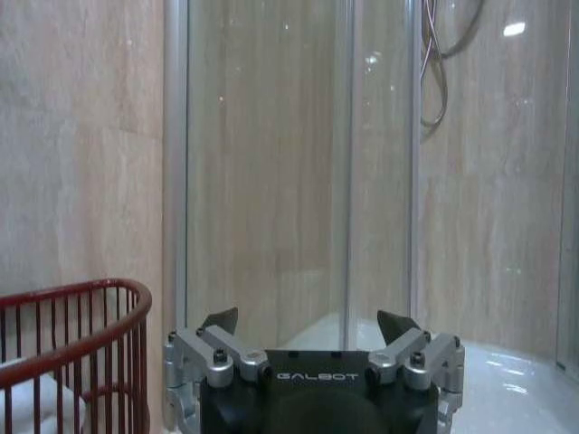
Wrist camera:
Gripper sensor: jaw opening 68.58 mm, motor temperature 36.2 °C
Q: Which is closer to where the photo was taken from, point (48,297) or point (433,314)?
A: point (48,297)
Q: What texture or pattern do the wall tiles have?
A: Streaky, marble-like
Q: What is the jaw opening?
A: 68.58 mm
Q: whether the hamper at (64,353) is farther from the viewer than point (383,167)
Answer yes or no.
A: No.
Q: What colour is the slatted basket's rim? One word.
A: Red
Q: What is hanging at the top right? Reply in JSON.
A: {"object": "shower hose"}
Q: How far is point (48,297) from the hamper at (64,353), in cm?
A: 21.4
